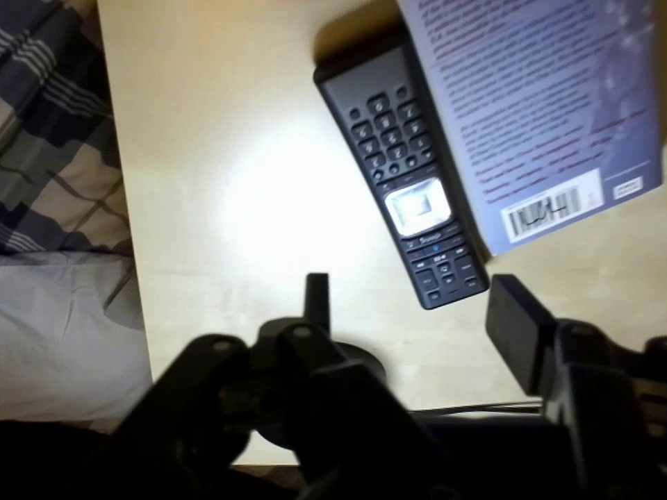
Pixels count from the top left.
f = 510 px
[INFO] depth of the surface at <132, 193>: 319 mm
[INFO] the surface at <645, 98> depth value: 269 mm
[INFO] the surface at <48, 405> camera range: 998 mm
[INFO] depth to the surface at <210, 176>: 315 mm
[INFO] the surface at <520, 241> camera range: 315 mm
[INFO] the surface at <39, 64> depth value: 645 mm
